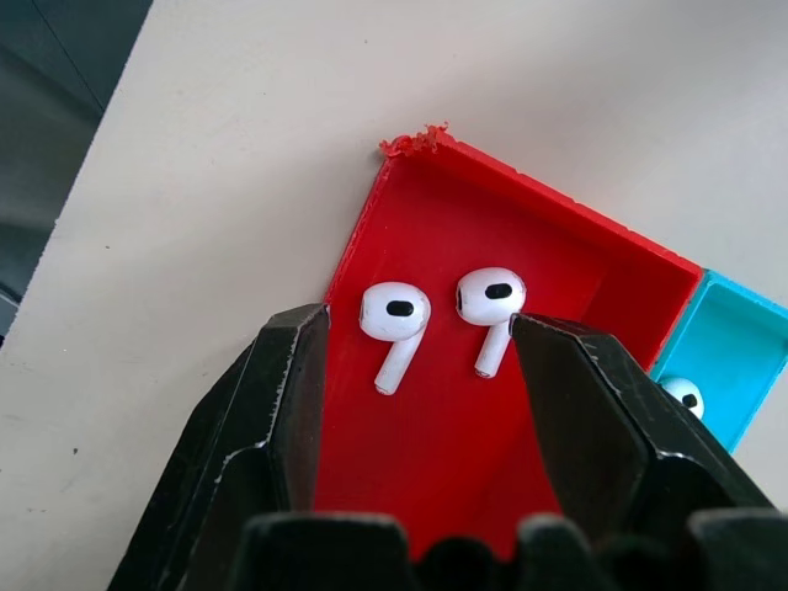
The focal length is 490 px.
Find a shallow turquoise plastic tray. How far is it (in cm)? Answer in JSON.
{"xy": [727, 345], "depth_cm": 14.4}
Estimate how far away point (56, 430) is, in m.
0.125
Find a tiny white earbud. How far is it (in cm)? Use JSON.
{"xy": [490, 294], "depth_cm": 12.4}
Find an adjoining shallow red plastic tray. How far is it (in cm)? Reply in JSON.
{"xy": [438, 454], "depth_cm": 14.2}
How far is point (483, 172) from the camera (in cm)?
10.4
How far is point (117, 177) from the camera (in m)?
0.115
